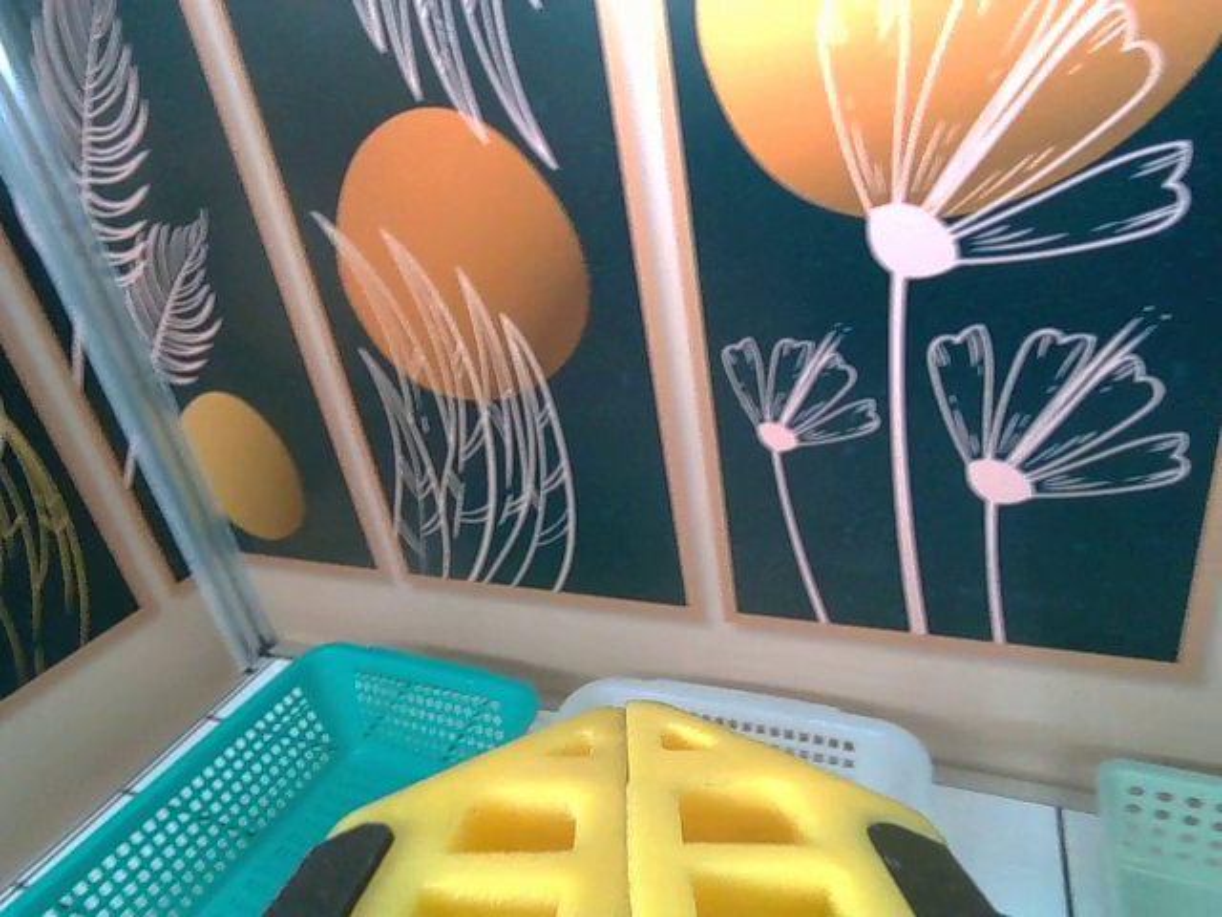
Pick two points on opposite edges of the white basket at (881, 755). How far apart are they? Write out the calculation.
Real size ≈ 25.2 cm
Edge pixels: (587, 685), (929, 774)
Size in the image = √((929 - 587)² + (774 - 685)²) = 353 px
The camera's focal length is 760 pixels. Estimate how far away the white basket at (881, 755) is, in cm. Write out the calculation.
Depth = focal length · real size / size in the image = 760 · 25.2 / 353 = 54.3 cm
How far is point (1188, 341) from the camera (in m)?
0.421
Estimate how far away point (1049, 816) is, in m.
0.543
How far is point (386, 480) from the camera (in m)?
0.736
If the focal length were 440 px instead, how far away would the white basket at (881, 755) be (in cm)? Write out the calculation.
Depth = focal length · real size / size in the image = 440 · 25.2 / 353 = 31.4 cm
